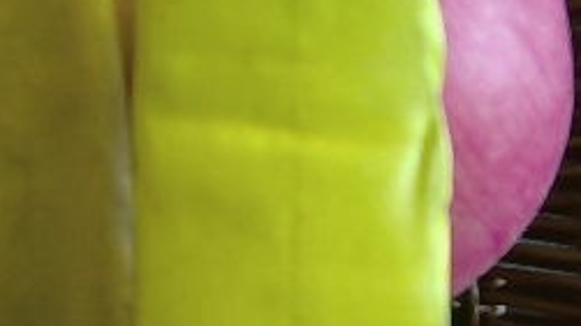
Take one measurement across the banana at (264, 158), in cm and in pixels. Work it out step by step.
True size ≈ 3.1 cm
Endpoints: (135, 158), (450, 158)
Size in the image = 450 - 135 = 315 px
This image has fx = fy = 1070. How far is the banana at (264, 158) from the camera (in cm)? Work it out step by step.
Depth = focal length × true size / size in the image = 1070 × 3.1 / 315 = 10.5 cm
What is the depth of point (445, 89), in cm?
14.4
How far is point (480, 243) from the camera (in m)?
0.157
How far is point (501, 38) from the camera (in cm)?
14.6
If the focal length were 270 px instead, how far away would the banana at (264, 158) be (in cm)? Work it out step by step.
Depth = focal length × true size / size in the image = 270 × 3.1 / 315 = 2.7 cm
